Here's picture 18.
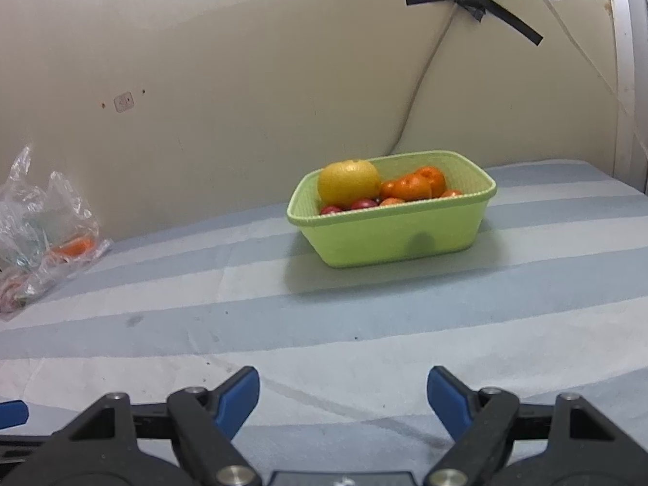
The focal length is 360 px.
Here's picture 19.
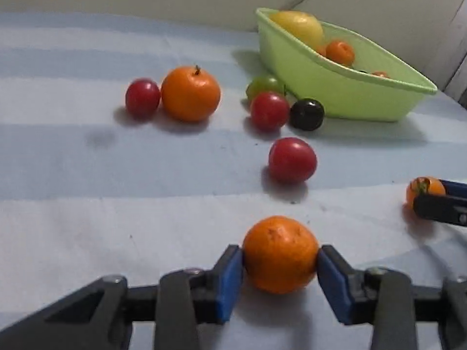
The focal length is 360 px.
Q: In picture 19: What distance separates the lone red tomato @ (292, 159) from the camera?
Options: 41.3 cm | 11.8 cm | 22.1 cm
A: 22.1 cm
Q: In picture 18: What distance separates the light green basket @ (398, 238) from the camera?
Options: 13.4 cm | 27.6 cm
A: 27.6 cm
